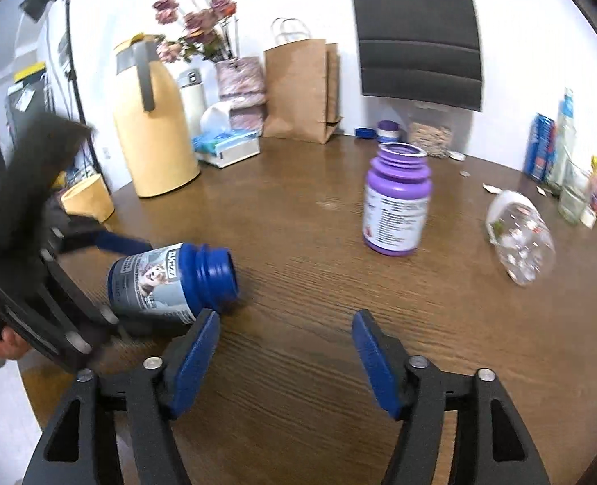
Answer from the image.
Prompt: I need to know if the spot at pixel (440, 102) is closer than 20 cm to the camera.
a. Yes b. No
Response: b

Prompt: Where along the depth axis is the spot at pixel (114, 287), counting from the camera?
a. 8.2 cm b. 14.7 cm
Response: b

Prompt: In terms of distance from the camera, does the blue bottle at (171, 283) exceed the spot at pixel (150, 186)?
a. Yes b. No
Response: b

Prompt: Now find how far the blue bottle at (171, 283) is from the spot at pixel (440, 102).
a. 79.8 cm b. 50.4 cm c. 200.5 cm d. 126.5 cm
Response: b

